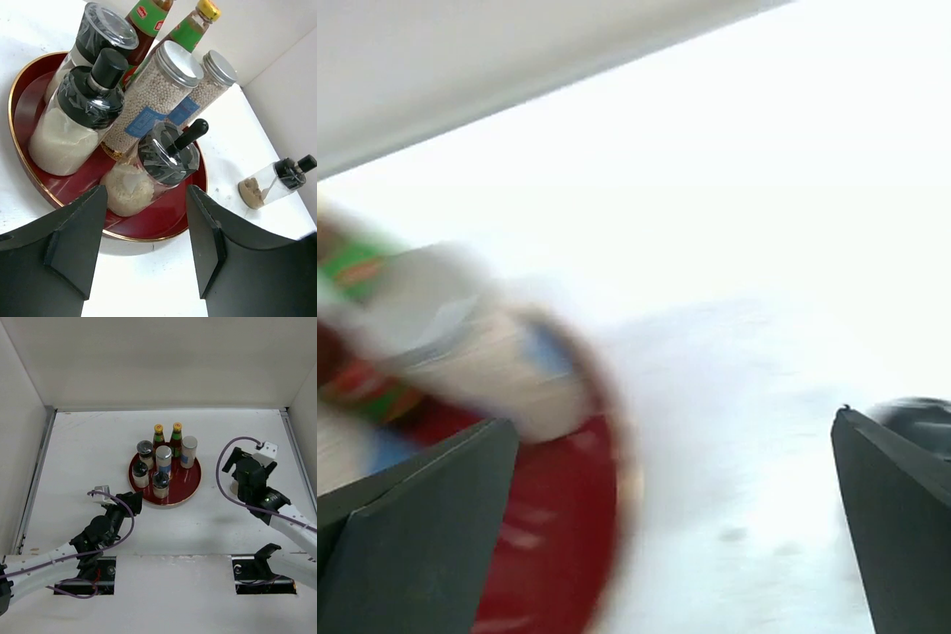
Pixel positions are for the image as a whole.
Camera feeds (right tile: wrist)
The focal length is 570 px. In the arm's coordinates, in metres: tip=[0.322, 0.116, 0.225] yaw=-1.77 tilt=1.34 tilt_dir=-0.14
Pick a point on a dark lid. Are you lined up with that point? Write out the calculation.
Dark lid: at (938, 433)
Spot straight below the gripper: (776, 540)
Gap right in the picture ≈ 0.079 m
Gap up in the picture ≈ 0.018 m
Picture right, in the arm's axes = (cos(yaw), sin(yaw)) = (cos(-1.77), sin(-1.77)) = (-0.198, -0.980)
Picture up, in the arm's axes = (-sin(yaw), cos(yaw)) = (0.980, -0.198)
Move = gap right × picture right + gap up × picture up = 0.079 × (-0.198, -0.980) + 0.018 × (0.980, -0.198) = (0.002, -0.081) m
Goal = tip + move = (0.322, 0.116) + (0.002, -0.081) = (0.324, 0.035) m
Length of the move = √(0.002² + (-0.081)²) = 0.081 m
Lined up (within 0.02 m)? 0.081 ≥ 0.02, so no
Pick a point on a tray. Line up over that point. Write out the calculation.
Tray: at (537, 551)
Spot straight below the gripper: (776, 540)
Gap right in the picture ≈ -0.148 m
Gap up in the picture ≈ -0.001 m
Picture right, in the arm's axes = (cos(yaw), sin(yaw)) = (cos(-1.77), sin(-1.77)) = (-0.198, -0.980)
Picture up, in the arm's axes = (-sin(yaw), cos(yaw)) = (0.980, -0.198)
Move = gap right × picture right + gap up × picture up = -0.148 × (-0.198, -0.980) + (-0.001) × (0.980, -0.198) = (0.028, 0.145) m
Goal = tip + move = (0.322, 0.116) + (0.028, 0.145) = (0.350, 0.261) m
Length of the move = √(0.028² + 0.145²) = 0.148 m
Lined up to begin with (within 0.02 m)? 0.148 ≥ 0.02, so no
